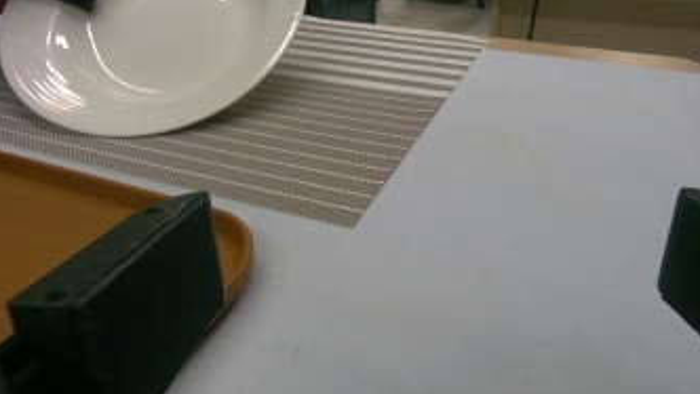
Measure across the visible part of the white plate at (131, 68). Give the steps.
Physical size ≈ 18.8 cm
Edges: (1, 50), (283, 50)
Size in the image = 283 - 1 = 282 px
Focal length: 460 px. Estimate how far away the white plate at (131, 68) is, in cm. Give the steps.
Distance from the camera = focal length * physical size / size in the image = 460 * 18.8 / 282 = 30.7 cm
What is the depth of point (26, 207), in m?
0.221
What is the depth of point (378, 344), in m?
0.165
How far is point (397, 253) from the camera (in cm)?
20.2
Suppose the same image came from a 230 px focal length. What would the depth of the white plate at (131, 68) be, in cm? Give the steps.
Distance from the camera = focal length * physical size / size in the image = 230 * 18.8 / 282 = 15.3 cm
